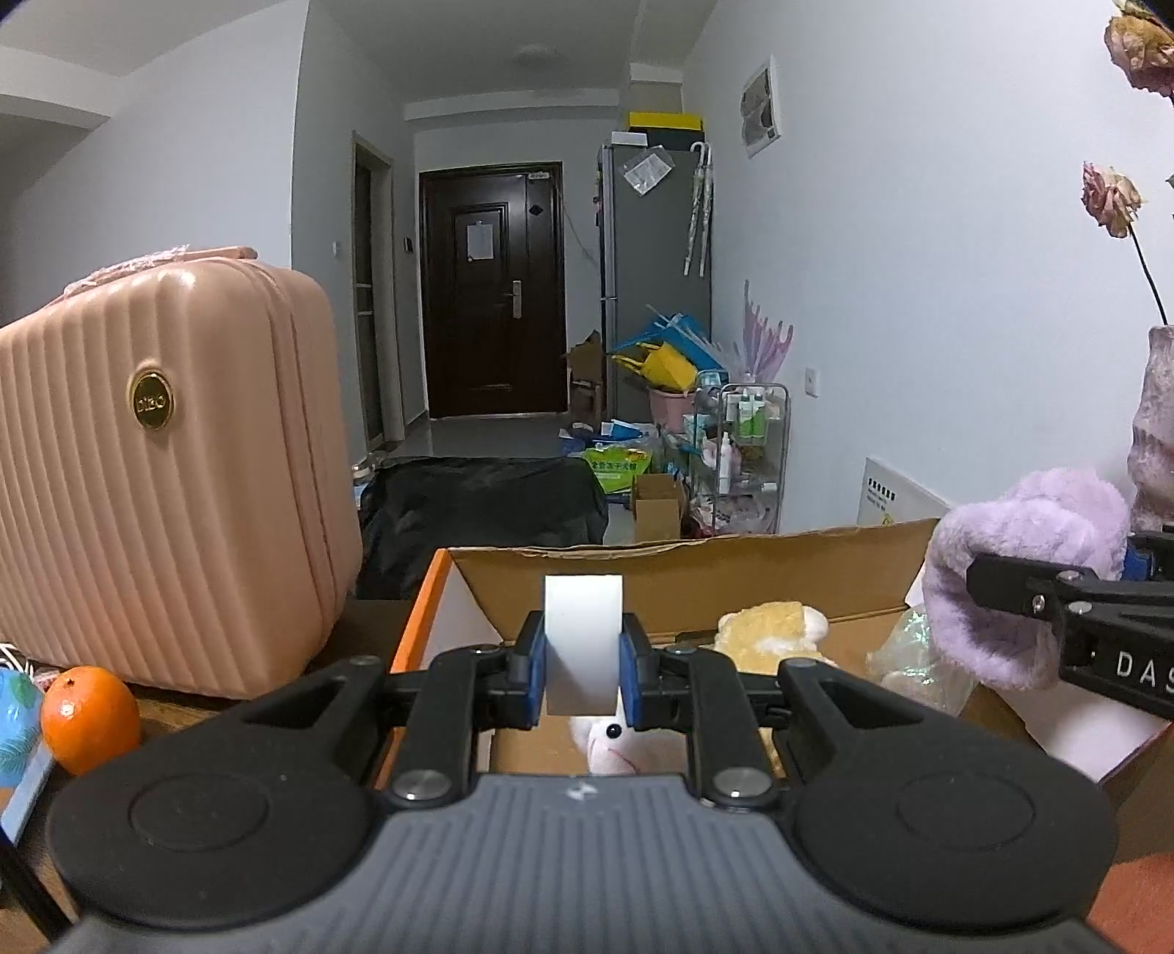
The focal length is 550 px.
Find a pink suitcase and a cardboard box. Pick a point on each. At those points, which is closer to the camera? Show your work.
Pink suitcase: at (181, 541), depth ≈ 20.6 cm
Cardboard box: at (658, 505), depth ≈ 197.2 cm
Depths: 20.6 < 197.2
Answer: pink suitcase
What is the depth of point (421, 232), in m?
4.061
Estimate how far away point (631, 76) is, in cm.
278.0
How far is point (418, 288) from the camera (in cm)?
418.5
